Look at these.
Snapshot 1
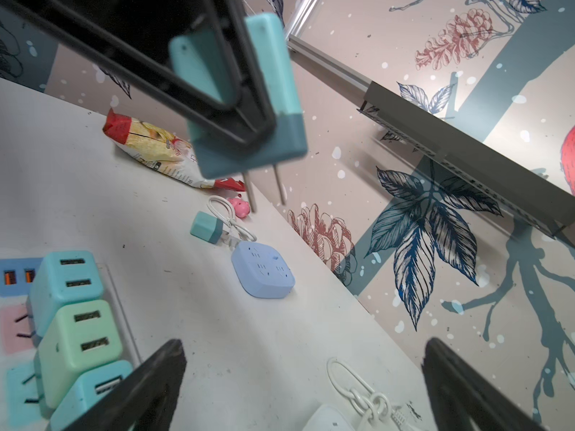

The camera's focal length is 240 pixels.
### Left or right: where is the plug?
Left.

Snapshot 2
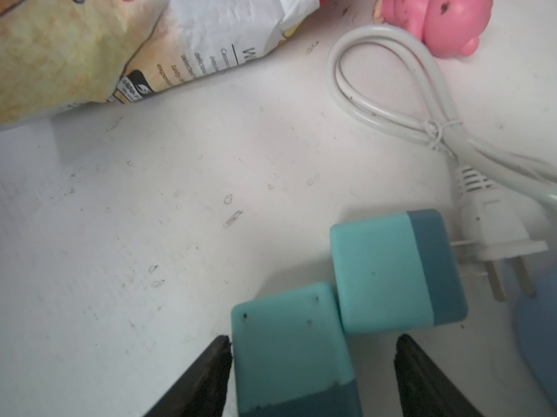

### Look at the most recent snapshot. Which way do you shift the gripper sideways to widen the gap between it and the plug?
Left.

